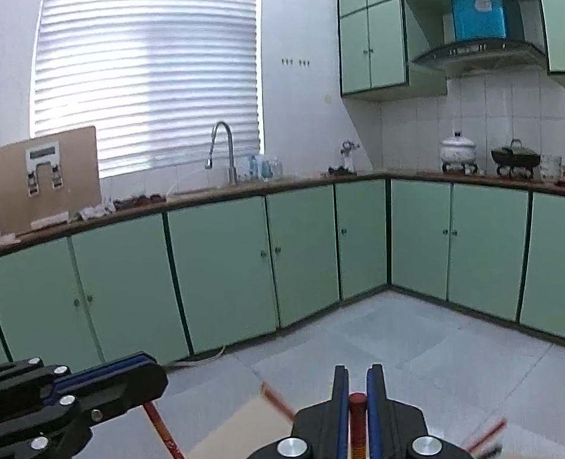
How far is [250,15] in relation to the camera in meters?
2.177

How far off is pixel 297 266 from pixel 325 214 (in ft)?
1.082

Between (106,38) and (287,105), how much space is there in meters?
1.306

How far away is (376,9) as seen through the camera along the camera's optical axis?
2.172 metres

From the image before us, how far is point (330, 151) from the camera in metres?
2.652

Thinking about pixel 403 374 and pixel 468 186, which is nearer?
pixel 403 374

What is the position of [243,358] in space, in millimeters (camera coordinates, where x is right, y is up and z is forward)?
(-209, -628, 1721)

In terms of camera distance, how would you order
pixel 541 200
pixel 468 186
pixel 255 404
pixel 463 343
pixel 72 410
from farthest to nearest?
pixel 468 186, pixel 463 343, pixel 541 200, pixel 255 404, pixel 72 410

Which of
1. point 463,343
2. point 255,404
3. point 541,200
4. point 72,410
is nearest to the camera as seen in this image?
point 72,410

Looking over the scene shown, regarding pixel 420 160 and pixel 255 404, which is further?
pixel 420 160

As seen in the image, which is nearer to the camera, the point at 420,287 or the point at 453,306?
the point at 453,306

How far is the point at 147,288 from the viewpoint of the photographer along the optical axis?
1542mm

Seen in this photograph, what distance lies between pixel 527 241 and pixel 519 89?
1074mm

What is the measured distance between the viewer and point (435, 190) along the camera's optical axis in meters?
1.947

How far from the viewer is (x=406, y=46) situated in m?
2.050

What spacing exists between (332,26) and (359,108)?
718mm

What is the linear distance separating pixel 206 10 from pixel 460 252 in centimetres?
217.4

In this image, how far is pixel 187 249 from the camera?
1.615 meters

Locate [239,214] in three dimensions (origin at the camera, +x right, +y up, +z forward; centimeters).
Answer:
(-20.2, 7.2, 171.5)

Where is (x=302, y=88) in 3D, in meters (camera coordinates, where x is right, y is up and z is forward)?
(0.107, 1.008, 2.467)

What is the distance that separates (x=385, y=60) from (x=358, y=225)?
115.0 centimetres

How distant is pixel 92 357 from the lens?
1414 millimetres

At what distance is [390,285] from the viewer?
2412 mm
